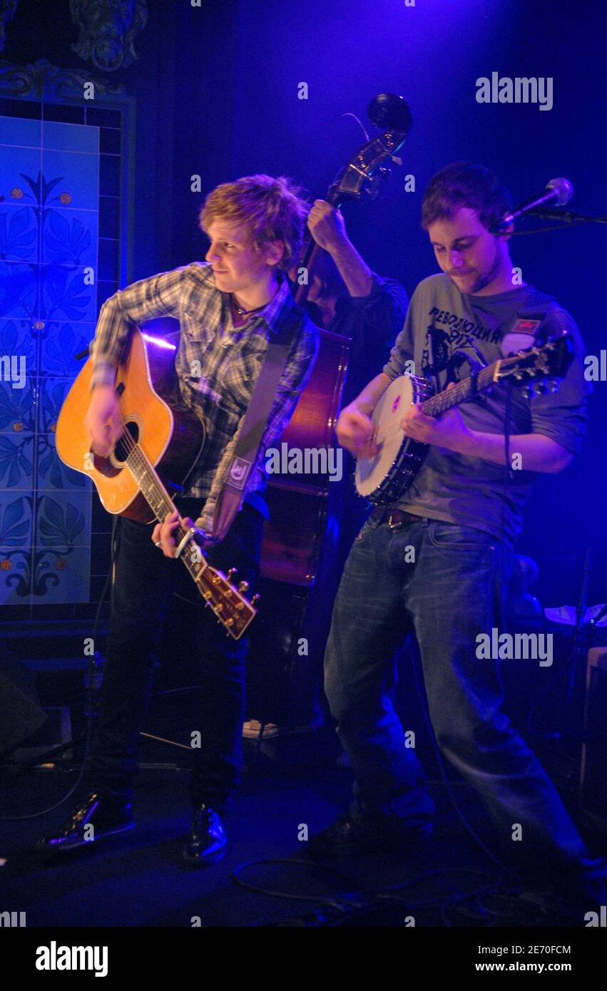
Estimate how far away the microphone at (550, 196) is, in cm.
247.7
